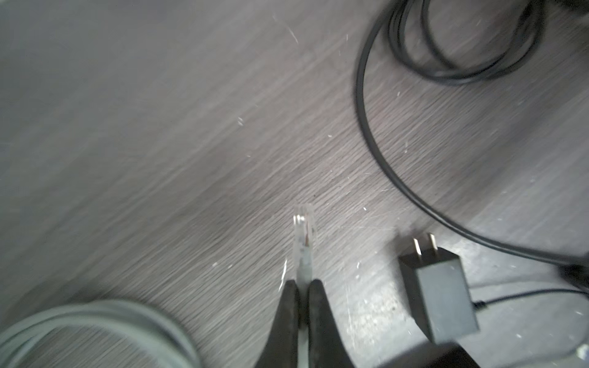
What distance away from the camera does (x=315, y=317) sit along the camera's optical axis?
0.07m

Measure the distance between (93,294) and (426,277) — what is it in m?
0.26

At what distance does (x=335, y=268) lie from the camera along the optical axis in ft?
0.55

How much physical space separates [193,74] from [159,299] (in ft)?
0.59

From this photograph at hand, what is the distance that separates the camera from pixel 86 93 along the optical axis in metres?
0.18

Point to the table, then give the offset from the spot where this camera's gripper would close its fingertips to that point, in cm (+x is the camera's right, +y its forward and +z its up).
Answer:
(159, 127), offset (-12.1, 8.2, 8.9)

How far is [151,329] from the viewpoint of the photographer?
169 millimetres

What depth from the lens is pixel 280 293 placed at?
0.551ft

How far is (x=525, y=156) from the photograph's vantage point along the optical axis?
169 mm

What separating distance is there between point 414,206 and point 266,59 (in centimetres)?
17.0

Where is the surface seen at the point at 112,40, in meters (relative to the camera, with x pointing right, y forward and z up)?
(-0.166, 0.181, 0.111)

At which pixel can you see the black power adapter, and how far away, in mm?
(441,294), 140 mm

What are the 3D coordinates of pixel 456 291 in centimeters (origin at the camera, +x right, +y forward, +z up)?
(10.5, 14.0, -7.4)

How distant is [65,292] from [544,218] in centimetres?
39.7

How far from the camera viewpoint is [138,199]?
6.84 inches

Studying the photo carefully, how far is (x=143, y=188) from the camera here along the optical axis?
17.4cm
